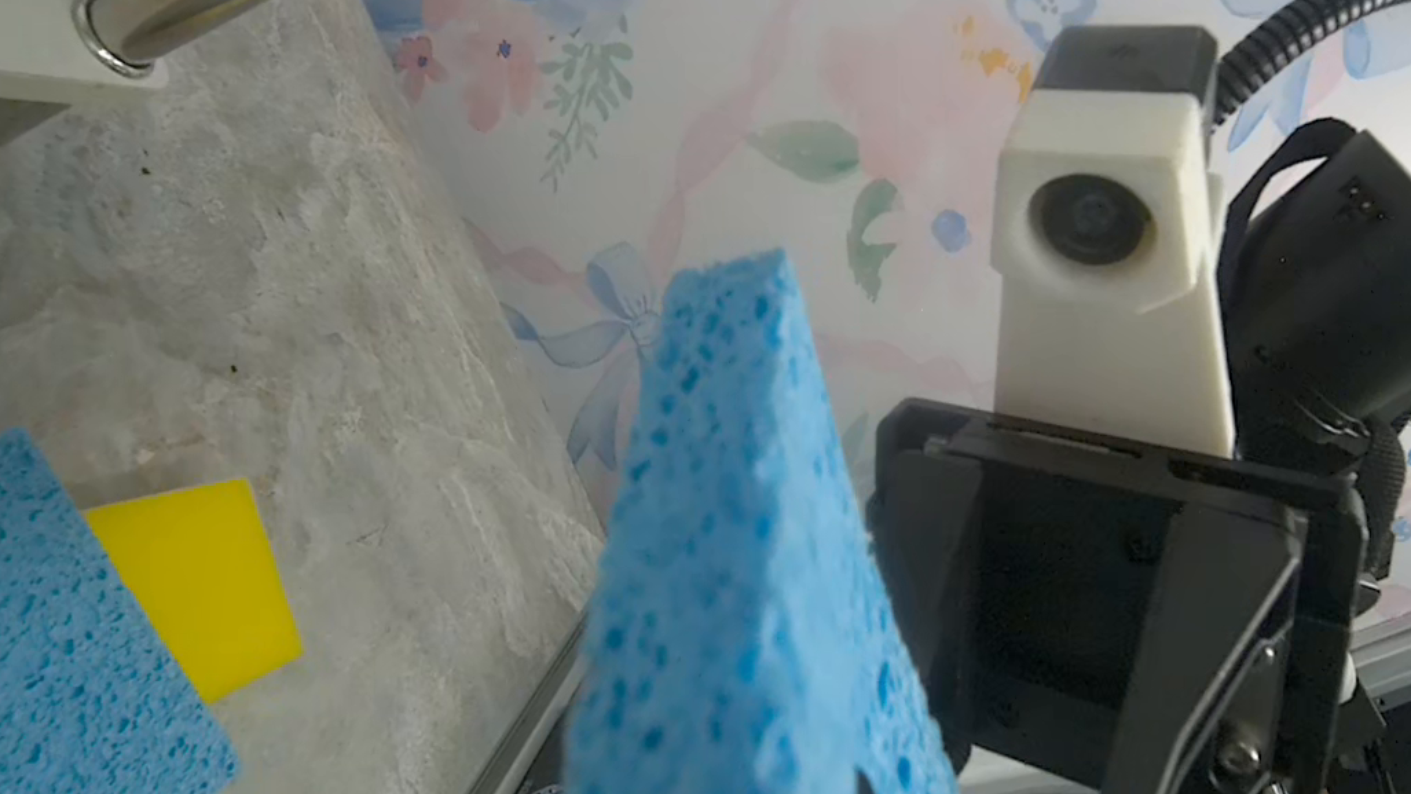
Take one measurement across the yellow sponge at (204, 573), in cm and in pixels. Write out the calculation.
True span ≈ 7.2 cm
Edges: (163, 494), (260, 678)
Apparent span = √((260 − 163)² + (678 − 494)²) = 208 px
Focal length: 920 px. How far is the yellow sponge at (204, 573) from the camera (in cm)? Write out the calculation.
Distance = focal length × true span / apparent span = 920 × 7.2 / 208 = 31.8 cm
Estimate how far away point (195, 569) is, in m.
0.33
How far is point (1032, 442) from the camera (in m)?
0.21
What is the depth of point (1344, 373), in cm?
23.2
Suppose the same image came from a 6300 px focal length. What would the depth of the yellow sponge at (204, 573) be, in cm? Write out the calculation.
Distance = focal length × true span / apparent span = 6300 × 7.2 / 208 = 218.1 cm
